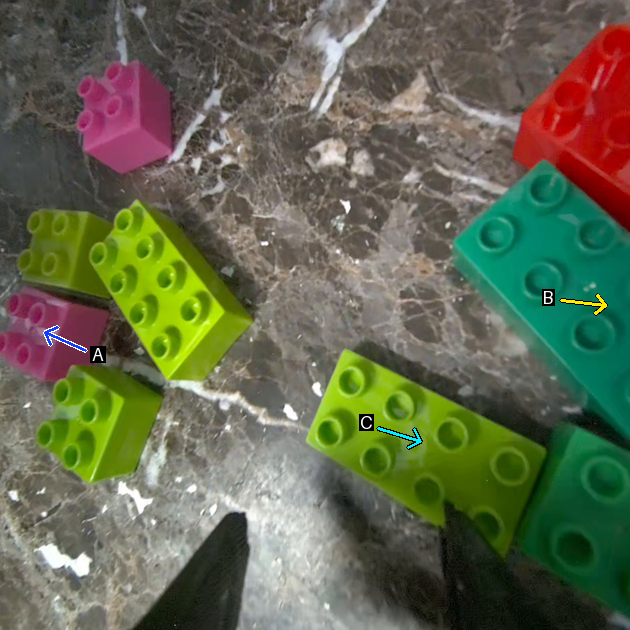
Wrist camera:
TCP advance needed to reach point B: 1.9 centimetres
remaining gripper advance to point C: 1.4 centimetres
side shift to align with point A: left by 12.5 centimetres
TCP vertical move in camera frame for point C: up
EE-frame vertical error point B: up by 5.2 centimetres
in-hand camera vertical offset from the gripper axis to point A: up by 1.9 centimetres
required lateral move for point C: right
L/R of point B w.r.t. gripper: right
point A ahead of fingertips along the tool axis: 6.7 centimetres
